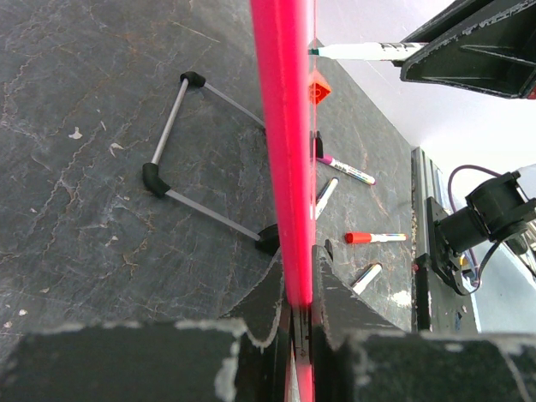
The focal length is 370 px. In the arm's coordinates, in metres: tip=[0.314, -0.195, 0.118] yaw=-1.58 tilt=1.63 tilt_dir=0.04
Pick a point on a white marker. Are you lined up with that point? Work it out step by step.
White marker: at (381, 51)
Spot straight below the gripper: (175, 345)
Gap right in the image ≈ 0.018 m
Gap up in the image ≈ 0.127 m
Image right, in the arm's axes = (cos(yaw), sin(yaw)) = (cos(-1.58), sin(-1.58)) = (-0.009, -1.000)
Image up, in the arm's axes = (-sin(yaw), cos(yaw)) = (1.000, -0.009)
Move = gap right * image right + gap up * image up = 0.018 * (-0.009, -1.000) + 0.127 * (1.000, -0.009) = (0.127, -0.019) m
Goal = tip + move = (0.314, -0.195) + (0.127, -0.019) = (0.441, -0.214) m
Distance to move = sqrt(0.127^2 + (-0.019)^2) = 0.128 m
Lined up (within 0.02 m)? 0.128 >= 0.02, so no
